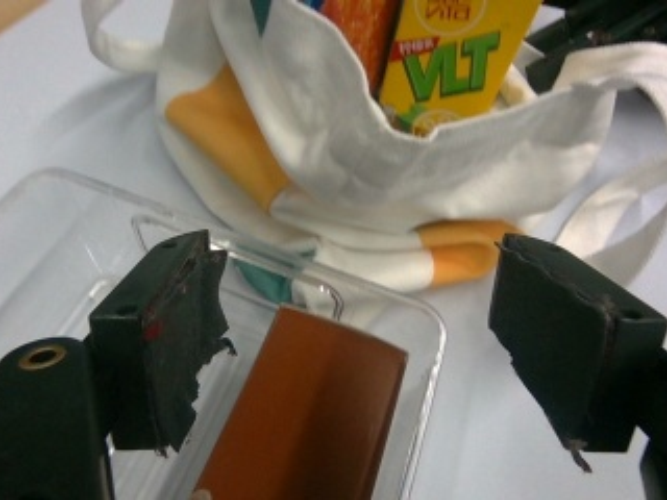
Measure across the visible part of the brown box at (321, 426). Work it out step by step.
Physical size: about 4.7 cm
Edges: (239, 398), (382, 448)
Apparent size = sqrt((382 - 239)^2 + (448 - 398)^2) = 151 px
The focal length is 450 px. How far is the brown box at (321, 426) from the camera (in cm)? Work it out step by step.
Distance = focal length * physical size / apparent size = 450 * 4.7 / 151 = 14.0 cm
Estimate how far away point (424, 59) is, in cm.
24.8
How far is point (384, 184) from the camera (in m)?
0.150
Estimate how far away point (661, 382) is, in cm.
6.7
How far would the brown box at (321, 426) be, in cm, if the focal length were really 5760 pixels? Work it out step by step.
Distance = focal length * physical size / apparent size = 5760 * 4.7 / 151 = 179.3 cm
